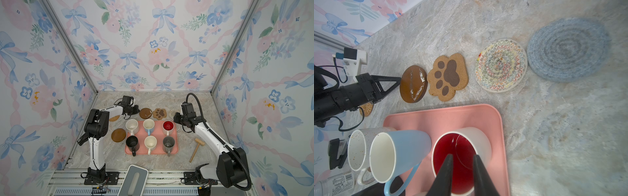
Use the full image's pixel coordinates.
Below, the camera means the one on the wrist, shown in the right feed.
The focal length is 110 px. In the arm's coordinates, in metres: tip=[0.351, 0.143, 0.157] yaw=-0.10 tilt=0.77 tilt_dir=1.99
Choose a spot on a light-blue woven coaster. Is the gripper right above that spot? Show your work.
Light-blue woven coaster: pixel (567, 49)
Spot straight below the gripper: (495, 138)
Offset right in the image ≈ 0.126 m
Offset up in the image ≈ 0.142 m
Image right, in the arm's axes = (cos(yaw), sin(yaw)) = (cos(-0.10), sin(-0.10)) = (0.995, -0.100)
Image up, in the arm's axes = (-sin(yaw), cos(yaw)) = (0.100, 0.995)
Move = offset right · image right + offset up · image up = 0.126 · (0.995, -0.100) + 0.142 · (0.100, 0.995) = (0.140, 0.129) m
Target = tip + move = (0.351, 0.143) + (0.140, 0.129) = (0.491, 0.272) m
Length of the move = √(0.140² + 0.129²) = 0.190 m
Lined up (within 0.02 m)? 0.190 ≥ 0.02, so no
